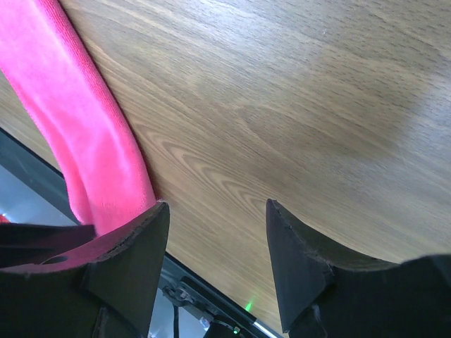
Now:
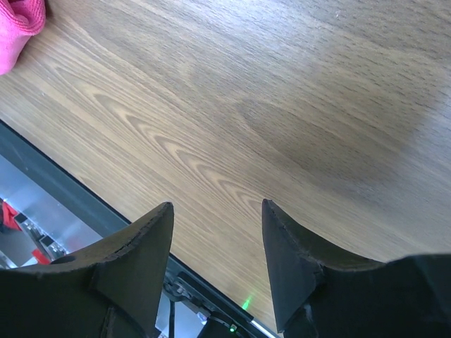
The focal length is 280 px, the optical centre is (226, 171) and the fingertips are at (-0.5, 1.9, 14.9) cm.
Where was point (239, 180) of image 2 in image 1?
[241, 180]
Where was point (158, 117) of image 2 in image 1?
[166, 124]
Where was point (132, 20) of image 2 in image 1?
[145, 38]
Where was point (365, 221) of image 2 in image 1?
[356, 212]
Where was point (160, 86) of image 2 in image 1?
[169, 96]
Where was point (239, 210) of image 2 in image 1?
[242, 210]
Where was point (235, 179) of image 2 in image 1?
[238, 180]
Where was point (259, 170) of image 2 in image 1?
[260, 169]
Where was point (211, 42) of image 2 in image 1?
[216, 56]
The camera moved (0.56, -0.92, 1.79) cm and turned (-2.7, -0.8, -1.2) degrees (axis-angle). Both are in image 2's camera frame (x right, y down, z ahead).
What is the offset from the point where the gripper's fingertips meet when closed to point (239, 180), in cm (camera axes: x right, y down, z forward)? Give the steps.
Same point in image 1: (241, 180)
Lens distortion: small
With the camera's turn undone = (241, 180) rotated by (2.7, 0.8, 1.2) degrees = (245, 167)
Shift in y = 167 - 180 = -13 px
Pixels from centre = 167 - 171 = -4 px
Depth = (focal length * move down - pixels from centre * move ahead) / shift = (280 * (-0.92) - (-4) * 1.79) / (-13) = (-257.6 - (-7.16)) / (-13) = -250.44 / (-13) = 19.3 cm
Right of the camera = (x - centre x) * depth / focal length = (239 - 226) * 19.3 / 280 = 0.9 cm
Down from the camera = (y - centre y) * depth / focal length = (180 - 171) * 19.3 / 280 = 0.6 cm
From the fingertips = (right, down, depth) - fingertips = (0.9, 0.6, 19.3) - (-0.5, 1.9, 14.9) = (1.4, -1.3, 4.4) cm
Between the fingers? no
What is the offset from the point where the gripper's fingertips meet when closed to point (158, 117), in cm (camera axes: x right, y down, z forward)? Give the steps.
Same point in image 1: (166, 124)
Lens distortion: small
With the camera's turn undone = (166, 124) rotated by (2.7, 0.8, 1.2) degrees = (171, 109)
Shift in x = 171 - 158 = 13 px
Pixels from centre = 171 - 226 = -55 px
Depth = (focal length * move right - pixels from centre * move ahead) / shift = (280 * 0.56 - (-55) * 1.79) / 13 = (156.8 - (-98.45)) / 13 = 255.25 / 13 = 19.6 cm
Right of the camera = (x - centre x) * depth / focal length = (158 - 226) * 19.6 / 280 = -4.8 cm
Down from the camera = (y - centre y) * depth / focal length = (117 - 171) * 19.6 / 280 = -3.8 cm
From the fingertips = (right, down, depth) - fingertips = (-4.8, -3.8, 19.6) - (-0.5, 1.9, 14.9) = (-4.3, -5.7, 4.7) cm
Between the fingers? no
